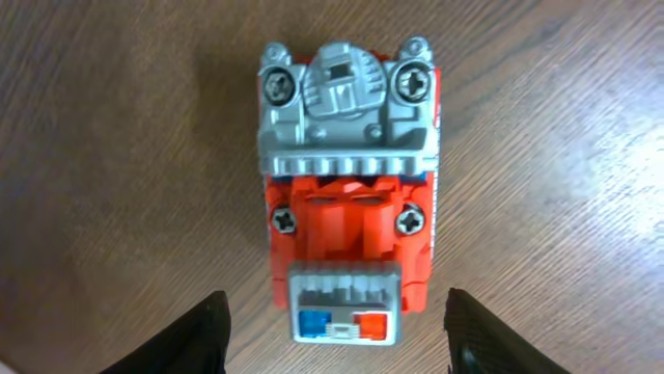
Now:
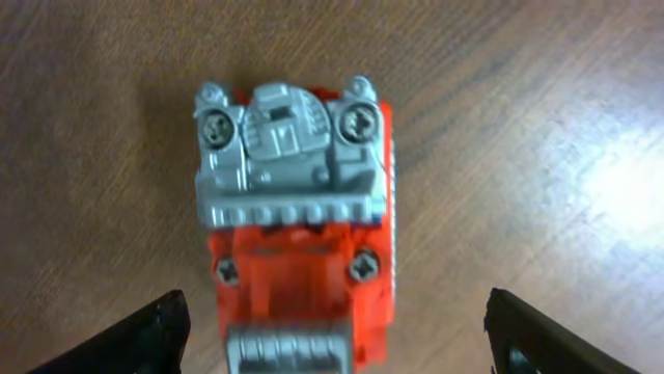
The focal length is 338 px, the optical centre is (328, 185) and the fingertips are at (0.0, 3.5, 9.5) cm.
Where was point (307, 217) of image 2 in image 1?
[361, 170]
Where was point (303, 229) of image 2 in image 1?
[356, 181]
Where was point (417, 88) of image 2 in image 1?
[463, 56]
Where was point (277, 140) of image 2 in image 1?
[335, 98]
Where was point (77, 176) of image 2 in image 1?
[137, 136]
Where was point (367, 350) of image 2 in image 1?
[409, 302]
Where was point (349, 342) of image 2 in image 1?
[399, 285]
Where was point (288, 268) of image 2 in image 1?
[342, 217]
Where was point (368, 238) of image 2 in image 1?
[415, 194]
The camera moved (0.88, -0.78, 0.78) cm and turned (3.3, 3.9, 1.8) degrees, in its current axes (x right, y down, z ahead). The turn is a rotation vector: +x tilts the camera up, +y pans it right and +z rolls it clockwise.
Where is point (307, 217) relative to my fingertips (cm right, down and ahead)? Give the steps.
Same point in image 1: (361, 170)
Lens distortion: small
Without the rotation = (361, 170) rotated by (-3.3, -3.9, -1.8) degrees = (338, 189)
Shift in x = 338 - 307 = 31 px
Pixels from centre = 338 - 328 = 10 px
Depth = (focal length · move right - pixels from centre · move ahead) / shift = (338 · 0.88 - 10 · 0.78) / 31 = (297.44 - 7.8) / 31 = 289.64 / 31 = 9.3 cm
Right of the camera = (x - centre x) · depth / focal length = (307 - 328) · 9.3 / 338 = -0.6 cm
Down from the camera = (y - centre y) · depth / focal length = (217 - 185) · 9.3 / 338 = 0.9 cm
From the fingertips = (right, down, depth) - fingertips = (-0.6, 0.9, 9.3) - (0.0, 3.5, 9.5) = (-0.6, -2.6, -0.2) cm
Would the fingertips close on that exact spot? no
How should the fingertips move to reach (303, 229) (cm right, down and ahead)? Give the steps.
Same point in image 1: (356, 181)
Lens distortion: small
Without the rotation = (356, 181) rotated by (-3.3, -3.9, -1.8) degrees = (333, 200)
Shift in x = 333 - 303 = 30 px
Pixels from centre = 333 - 328 = 5 px
Depth = (focal length · move right - pixels from centre · move ahead) / shift = (338 · 0.88 - 5 · 0.78) / 30 = (297.44 - 3.9) / 30 = 293.54 / 30 = 9.8 cm
Right of the camera = (x - centre x) · depth / focal length = (303 - 328) · 9.8 / 338 = -0.7 cm
Down from the camera = (y - centre y) · depth / focal length = (229 - 185) · 9.8 / 338 = 1.3 cm
From the fingertips = (right, down, depth) - fingertips = (-0.7, 1.3, 9.8) - (0.0, 3.5, 9.5) = (-0.7, -2.2, 0.3) cm
Would the fingertips close on that exact spot? no
